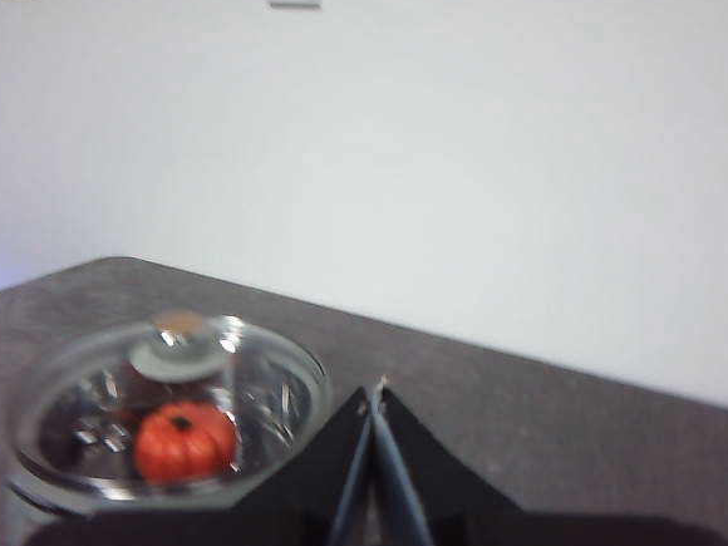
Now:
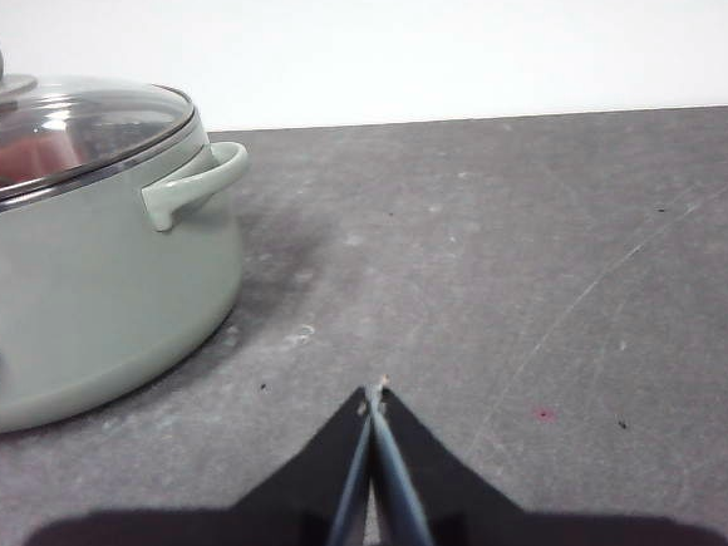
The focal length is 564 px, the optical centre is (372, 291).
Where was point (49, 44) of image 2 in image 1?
[211, 204]
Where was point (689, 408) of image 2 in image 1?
out of view
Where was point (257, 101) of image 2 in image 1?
[364, 291]
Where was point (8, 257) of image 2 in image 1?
hidden
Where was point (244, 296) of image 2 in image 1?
hidden
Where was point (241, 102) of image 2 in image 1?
[351, 288]
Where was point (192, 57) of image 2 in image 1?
[322, 245]
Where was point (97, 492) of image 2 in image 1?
out of view
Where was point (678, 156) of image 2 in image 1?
[719, 475]
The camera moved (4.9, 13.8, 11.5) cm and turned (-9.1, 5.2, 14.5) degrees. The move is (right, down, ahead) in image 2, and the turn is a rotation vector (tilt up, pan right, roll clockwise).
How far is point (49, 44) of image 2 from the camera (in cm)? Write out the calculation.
Same point in image 1: (211, 204)
Lens distortion: small
Without the rotation = (211, 204) rotated by (9.1, -5.2, -14.5) degrees = (118, 159)
Disparity in y = 159 - 44 = 115 px
Pixels from centre = 159 - 291 = -132 px
Depth = (focal length * move down - pixels from centre * move ahead) / disparity = (564 * 13.8 - (-132) * 11.5) / 115 = (7783.2 - (-1518)) / 115 = 9301.2 / 115 = 80.9 cm
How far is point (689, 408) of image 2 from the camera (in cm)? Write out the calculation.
Same point in image 1: out of view, so can't triangulate
Depth ~ 28.4 cm
